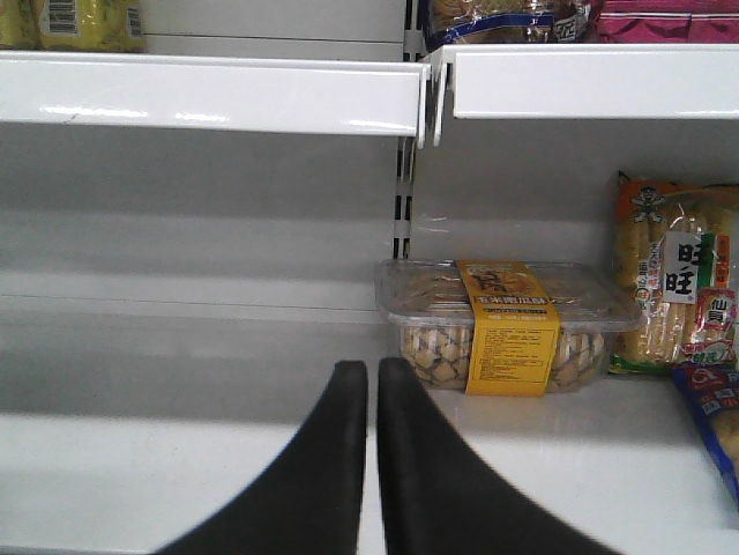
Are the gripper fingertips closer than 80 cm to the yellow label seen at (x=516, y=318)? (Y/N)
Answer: Y
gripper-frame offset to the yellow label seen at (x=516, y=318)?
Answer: 13.1 cm right / 15.7 cm down / 34.1 cm forward
